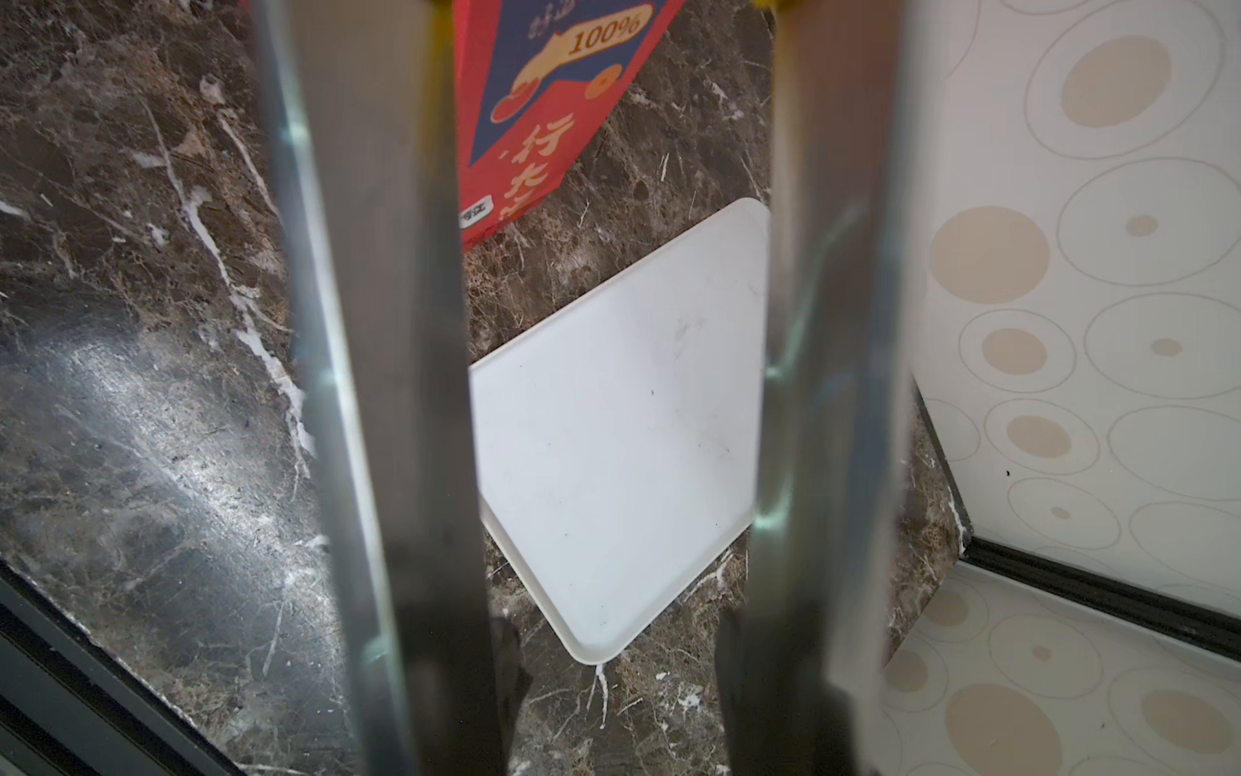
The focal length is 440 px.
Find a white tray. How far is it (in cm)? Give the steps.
Position in the image: (618, 399)
Opposite edges: (582, 297), (733, 539)
Size in pixels = sqrt((733 - 582)^2 + (539 - 297)^2) = 285 px
Real size ≈ 27.3 cm
Distance = focal length * real size / size in pixels = 440 * 27.3 / 285 = 42.1 cm
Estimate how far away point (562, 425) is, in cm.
37.1
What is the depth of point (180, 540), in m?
0.275
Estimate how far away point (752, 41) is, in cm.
44.5
